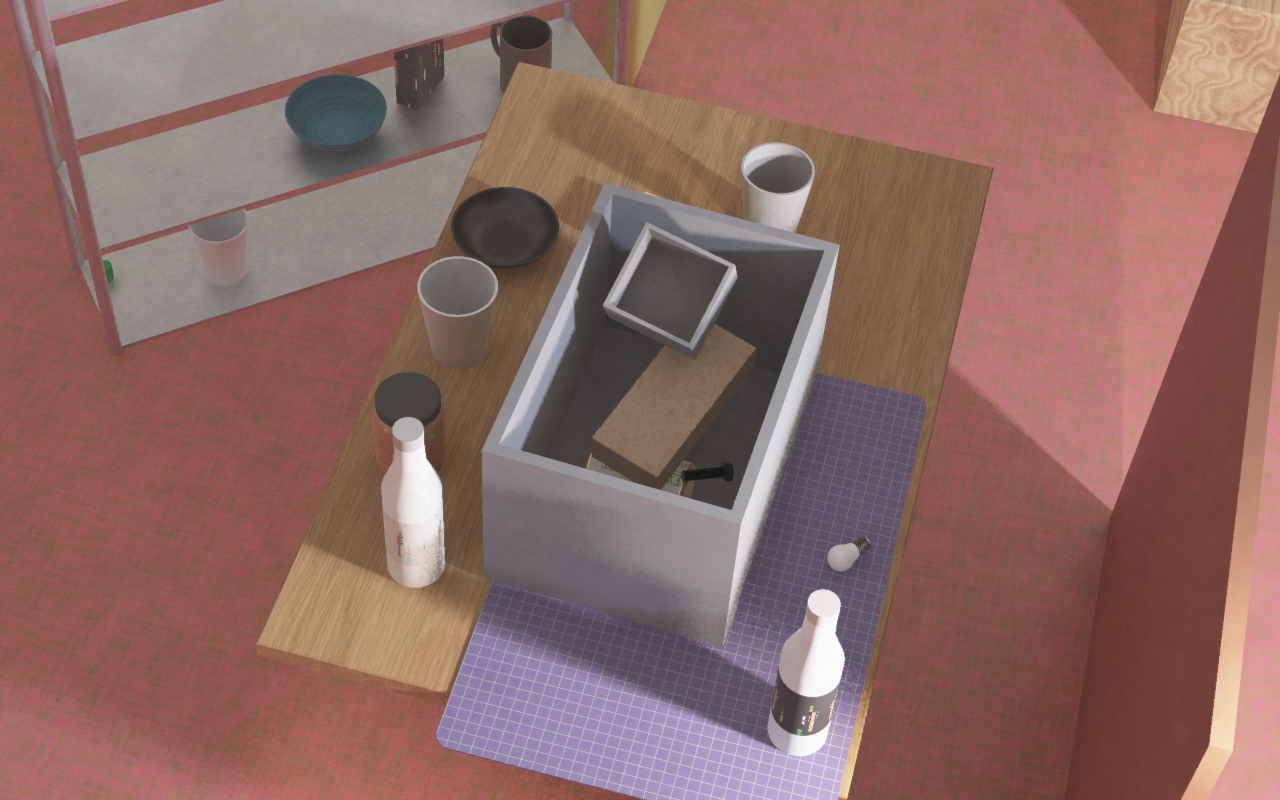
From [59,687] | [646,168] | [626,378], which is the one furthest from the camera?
[59,687]

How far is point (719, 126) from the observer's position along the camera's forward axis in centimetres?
266.3

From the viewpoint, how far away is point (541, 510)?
2101 millimetres

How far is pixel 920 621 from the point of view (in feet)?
9.82

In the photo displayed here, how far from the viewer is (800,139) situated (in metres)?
2.65

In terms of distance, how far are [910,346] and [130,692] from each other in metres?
1.17

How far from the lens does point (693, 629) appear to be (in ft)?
7.15

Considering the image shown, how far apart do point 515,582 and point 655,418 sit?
22.4 centimetres

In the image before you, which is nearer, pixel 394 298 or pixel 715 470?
pixel 715 470

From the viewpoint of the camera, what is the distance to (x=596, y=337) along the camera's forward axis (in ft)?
7.91

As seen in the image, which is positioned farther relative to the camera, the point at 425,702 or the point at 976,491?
the point at 976,491

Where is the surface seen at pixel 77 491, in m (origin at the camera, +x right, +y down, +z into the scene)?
(-0.806, 0.131, 3.061)

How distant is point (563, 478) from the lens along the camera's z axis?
6.720ft

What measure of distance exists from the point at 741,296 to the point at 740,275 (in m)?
0.03

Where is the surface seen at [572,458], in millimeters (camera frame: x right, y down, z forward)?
(-73, 64, 2325)

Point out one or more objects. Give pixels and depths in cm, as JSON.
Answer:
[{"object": "box", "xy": [672, 408], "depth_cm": 221.8}, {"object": "bolt", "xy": [709, 473], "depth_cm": 222.1}]

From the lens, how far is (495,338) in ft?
7.98

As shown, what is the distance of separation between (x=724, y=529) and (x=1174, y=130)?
1.90 m
